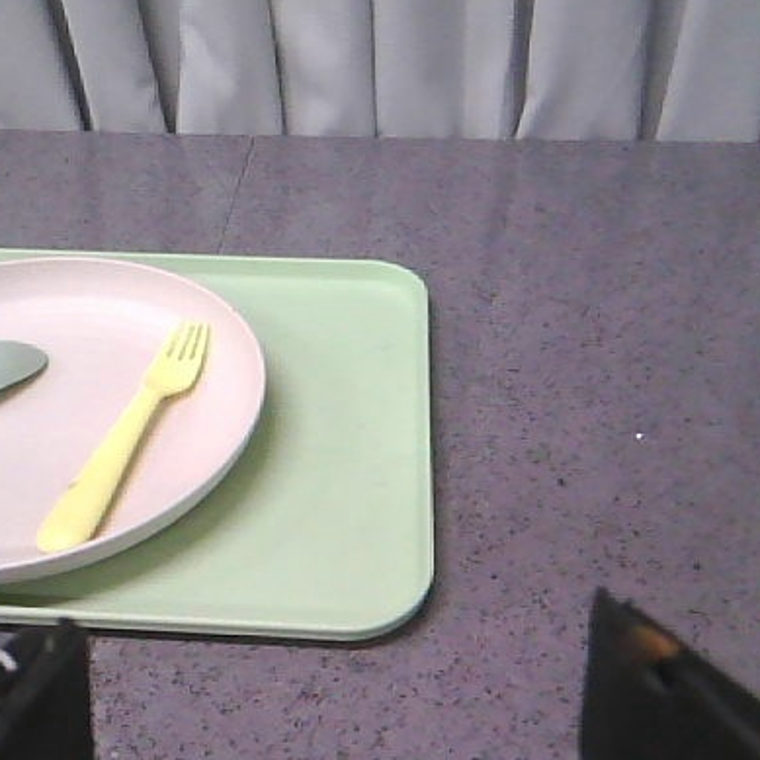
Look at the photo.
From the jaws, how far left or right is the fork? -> left: 4.2 in
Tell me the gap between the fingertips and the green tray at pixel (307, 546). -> 11.2 in
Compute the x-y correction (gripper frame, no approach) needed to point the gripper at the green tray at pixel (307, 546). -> left: 0.3 in; down: 4.6 in
